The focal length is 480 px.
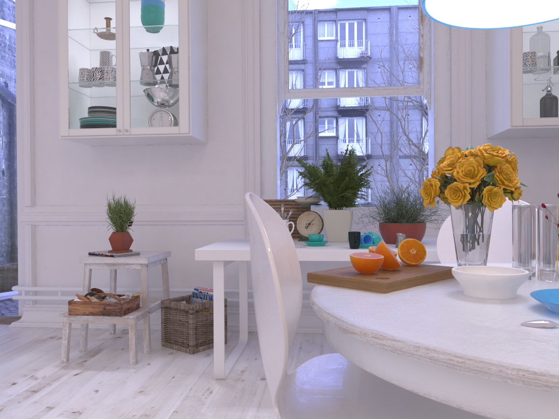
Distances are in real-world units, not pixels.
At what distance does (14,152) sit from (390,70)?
3284 mm

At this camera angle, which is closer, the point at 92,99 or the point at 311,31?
the point at 92,99

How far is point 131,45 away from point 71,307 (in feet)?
5.07

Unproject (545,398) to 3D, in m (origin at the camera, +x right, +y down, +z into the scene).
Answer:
(0.31, 0.22, 0.56)

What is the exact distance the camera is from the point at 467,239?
1222 millimetres

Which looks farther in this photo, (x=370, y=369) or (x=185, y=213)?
(x=185, y=213)

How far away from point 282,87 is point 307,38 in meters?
0.37

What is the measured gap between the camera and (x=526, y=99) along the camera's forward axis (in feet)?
8.70

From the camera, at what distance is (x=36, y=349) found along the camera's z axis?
2781 mm

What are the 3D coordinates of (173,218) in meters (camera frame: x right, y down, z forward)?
(-0.71, 0.06, 3.24)

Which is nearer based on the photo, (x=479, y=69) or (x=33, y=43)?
(x=479, y=69)

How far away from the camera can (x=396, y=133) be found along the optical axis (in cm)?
639

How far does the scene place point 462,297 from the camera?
98 centimetres

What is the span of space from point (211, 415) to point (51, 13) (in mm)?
2914

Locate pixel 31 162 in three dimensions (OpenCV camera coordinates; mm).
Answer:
(-1706, -321, 3329)

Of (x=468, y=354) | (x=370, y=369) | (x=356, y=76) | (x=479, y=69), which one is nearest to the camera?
(x=468, y=354)

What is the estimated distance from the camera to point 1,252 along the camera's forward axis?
4183 mm

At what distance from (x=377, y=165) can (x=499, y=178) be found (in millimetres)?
5347

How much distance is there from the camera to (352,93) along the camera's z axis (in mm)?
3269

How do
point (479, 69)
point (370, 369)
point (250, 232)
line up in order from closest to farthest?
point (370, 369), point (250, 232), point (479, 69)

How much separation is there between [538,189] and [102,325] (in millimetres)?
2959

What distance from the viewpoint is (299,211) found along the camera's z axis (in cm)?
287

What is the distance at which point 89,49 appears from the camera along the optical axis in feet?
9.53
